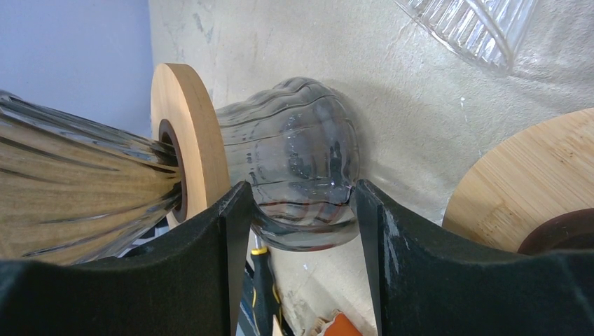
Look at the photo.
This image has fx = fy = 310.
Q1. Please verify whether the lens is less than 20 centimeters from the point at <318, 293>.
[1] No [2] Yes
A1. [1] No

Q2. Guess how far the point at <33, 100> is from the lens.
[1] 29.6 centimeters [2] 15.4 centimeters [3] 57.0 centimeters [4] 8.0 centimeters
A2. [3] 57.0 centimeters

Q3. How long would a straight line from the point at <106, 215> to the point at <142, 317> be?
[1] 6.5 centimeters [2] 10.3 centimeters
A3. [2] 10.3 centimeters

